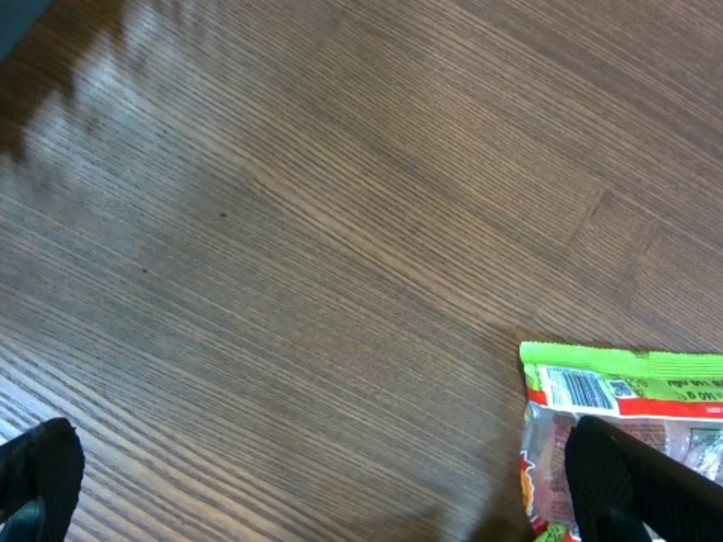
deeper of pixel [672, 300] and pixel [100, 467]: pixel [672, 300]
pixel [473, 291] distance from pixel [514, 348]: 3.7 cm
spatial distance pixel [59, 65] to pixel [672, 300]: 33.8 cm
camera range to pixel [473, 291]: 25.6 cm
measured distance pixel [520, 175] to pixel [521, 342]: 8.7 cm
